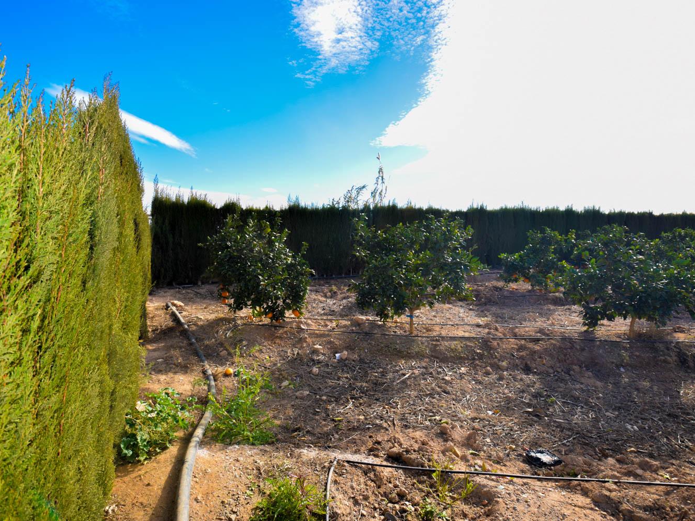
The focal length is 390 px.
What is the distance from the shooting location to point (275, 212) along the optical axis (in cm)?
1193

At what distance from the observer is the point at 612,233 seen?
8.43 metres

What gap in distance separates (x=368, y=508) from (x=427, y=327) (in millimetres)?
4391

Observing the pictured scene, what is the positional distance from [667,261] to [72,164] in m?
8.85

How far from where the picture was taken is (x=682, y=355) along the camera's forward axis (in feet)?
19.1

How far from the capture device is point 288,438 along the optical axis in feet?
11.7

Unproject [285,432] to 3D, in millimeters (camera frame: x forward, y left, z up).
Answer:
(3671, 586, -1642)

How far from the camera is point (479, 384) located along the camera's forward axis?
496cm

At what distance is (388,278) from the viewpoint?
6.14 meters

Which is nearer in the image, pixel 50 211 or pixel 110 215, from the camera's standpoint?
pixel 50 211

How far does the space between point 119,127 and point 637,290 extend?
787 centimetres

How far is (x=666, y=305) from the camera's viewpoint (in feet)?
19.2

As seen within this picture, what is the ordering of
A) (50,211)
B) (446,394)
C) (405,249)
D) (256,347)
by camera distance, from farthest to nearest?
(405,249) > (256,347) > (446,394) > (50,211)

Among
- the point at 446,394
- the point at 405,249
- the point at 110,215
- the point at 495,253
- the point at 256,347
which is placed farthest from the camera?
the point at 495,253

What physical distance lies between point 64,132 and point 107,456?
1976 mm

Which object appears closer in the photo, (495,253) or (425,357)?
(425,357)

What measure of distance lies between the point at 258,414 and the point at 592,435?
134 inches

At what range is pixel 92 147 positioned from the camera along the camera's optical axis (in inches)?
110

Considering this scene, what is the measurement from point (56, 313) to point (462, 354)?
16.9ft

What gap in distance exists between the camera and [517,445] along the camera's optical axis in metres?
3.69

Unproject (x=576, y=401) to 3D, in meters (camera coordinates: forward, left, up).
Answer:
(4.66, -2.77, -1.70)

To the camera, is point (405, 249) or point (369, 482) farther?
point (405, 249)

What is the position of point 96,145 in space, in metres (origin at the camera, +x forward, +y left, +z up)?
(2.82, 1.84, 0.84)
